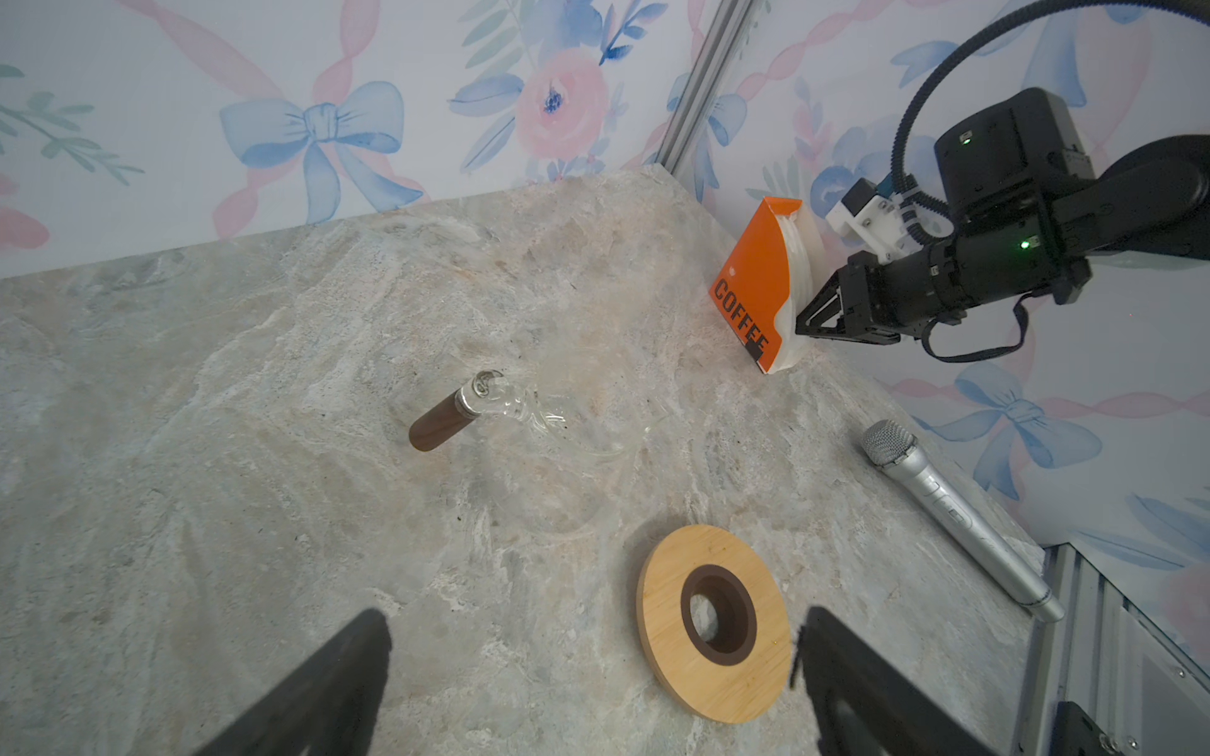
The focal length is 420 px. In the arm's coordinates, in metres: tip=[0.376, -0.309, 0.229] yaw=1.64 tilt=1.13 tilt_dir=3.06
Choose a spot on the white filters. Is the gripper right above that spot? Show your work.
White filters: at (801, 262)
Spot straight below the gripper: (488, 692)
Offset right in the picture ≈ 0.260 m
Offset up in the picture ≈ 0.340 m
Picture right, in the arm's axes = (cos(yaw), sin(yaw)) = (cos(1.64), sin(1.64)) = (-0.069, 0.998)
Picture up, in the arm's axes = (-sin(yaw), cos(yaw)) = (-0.998, -0.069)
Move = offset right * picture right + offset up * picture up = 0.260 * (-0.069, 0.998) + 0.340 * (-0.998, -0.069) = (-0.357, 0.236) m
Goal = tip + move = (0.376, -0.309) + (-0.357, 0.236) = (0.019, -0.073) m
Distance to move = sqrt((-0.357)^2 + 0.236^2) = 0.428 m
Lined up (within 0.02 m)? 0.428 >= 0.02, so no
